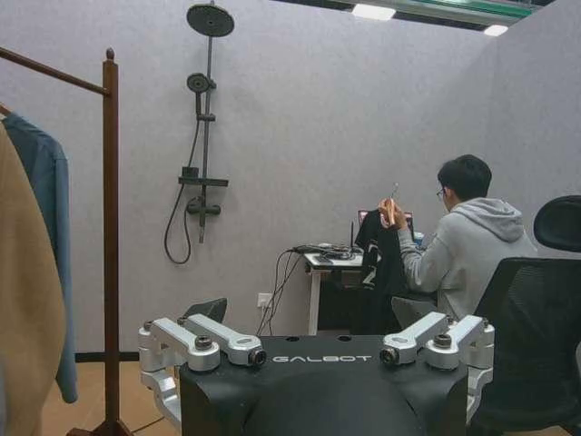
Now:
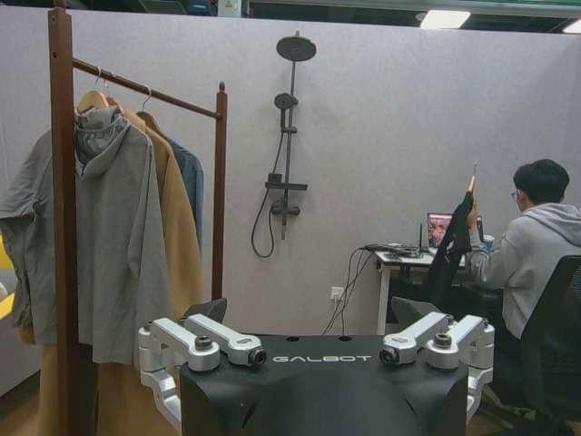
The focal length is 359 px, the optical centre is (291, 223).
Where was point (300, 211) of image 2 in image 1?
[221, 210]
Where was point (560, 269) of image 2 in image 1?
[501, 270]
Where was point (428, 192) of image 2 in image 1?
[359, 188]
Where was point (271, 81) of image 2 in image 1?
[184, 59]
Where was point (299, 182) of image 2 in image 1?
[218, 177]
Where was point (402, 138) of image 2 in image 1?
[331, 130]
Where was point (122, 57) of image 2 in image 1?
out of view
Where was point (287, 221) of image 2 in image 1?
[205, 221]
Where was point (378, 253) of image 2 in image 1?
[307, 256]
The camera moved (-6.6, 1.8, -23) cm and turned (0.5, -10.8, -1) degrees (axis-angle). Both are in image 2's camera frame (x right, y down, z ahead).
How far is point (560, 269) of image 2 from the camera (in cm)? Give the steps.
In image 1: (501, 270)
Lens distortion: small
Corrected for the turn = (501, 270) rotated by (-0.5, 10.8, 1) degrees = (604, 285)
Parallax in x = 604 − 560 = 44 px
Pixels from centre = 604 − 291 = 313 px
Depth = (focal length × move right − pixels from centre × move ahead) ÷ parallax = (359 × (-6.6) − 313 × (-23)) ÷ 44 = (-2369.4 − (-7199)) ÷ 44 = 4829.6 ÷ 44 = 109.8 cm
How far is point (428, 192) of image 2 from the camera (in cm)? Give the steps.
In image 1: (359, 188)
Lens distortion: small
Corrected for the turn = (359, 188) rotated by (-0.5, 10.8, 1) degrees = (433, 191)
Parallax in x = 433 − 428 = 5 px, too small to triangulate
Estimated depth ≈ 229.0 cm
